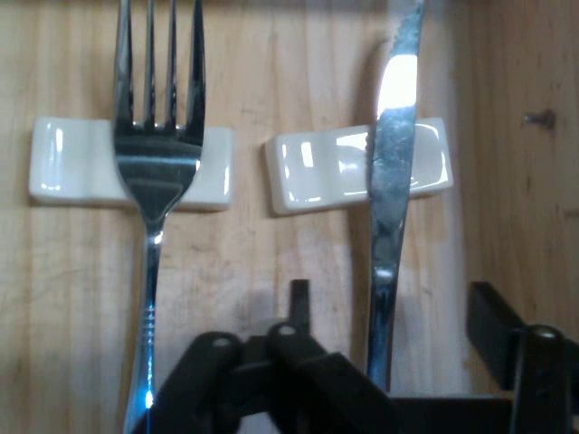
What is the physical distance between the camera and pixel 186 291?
0.225 m

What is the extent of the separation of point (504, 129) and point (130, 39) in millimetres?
160

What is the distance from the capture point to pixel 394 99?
238mm

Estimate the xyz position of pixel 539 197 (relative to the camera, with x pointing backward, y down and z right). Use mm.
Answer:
(-220, -7, 99)

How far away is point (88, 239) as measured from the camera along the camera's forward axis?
221mm

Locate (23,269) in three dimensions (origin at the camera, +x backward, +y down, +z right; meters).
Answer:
(-0.216, 0.021, -0.104)

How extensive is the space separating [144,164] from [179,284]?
0.052m

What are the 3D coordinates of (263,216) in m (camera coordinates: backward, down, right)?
(-0.234, 0.000, -0.011)

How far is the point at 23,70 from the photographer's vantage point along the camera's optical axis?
8.84 inches

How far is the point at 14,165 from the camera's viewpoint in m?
0.220

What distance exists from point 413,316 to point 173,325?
0.337 ft

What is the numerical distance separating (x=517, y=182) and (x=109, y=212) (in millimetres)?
170

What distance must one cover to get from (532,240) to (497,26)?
98 millimetres

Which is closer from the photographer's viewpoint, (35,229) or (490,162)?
(35,229)

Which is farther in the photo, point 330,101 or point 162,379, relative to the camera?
point 330,101

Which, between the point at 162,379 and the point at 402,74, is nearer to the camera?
the point at 162,379

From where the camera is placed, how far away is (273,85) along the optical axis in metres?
0.241

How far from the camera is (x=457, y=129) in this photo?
0.828ft

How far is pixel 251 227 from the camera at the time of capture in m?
0.233

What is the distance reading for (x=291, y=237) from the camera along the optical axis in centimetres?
23.5

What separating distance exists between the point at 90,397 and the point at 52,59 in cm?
13.7
